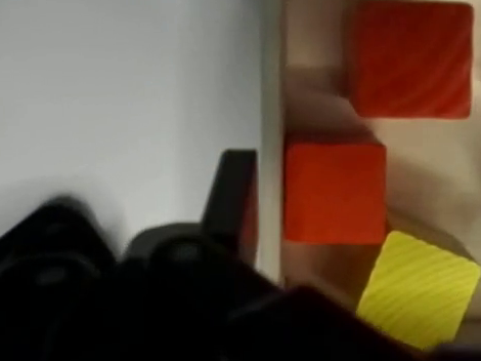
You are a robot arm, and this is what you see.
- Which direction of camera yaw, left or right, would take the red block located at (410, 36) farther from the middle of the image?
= left
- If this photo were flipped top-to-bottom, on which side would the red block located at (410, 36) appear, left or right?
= right
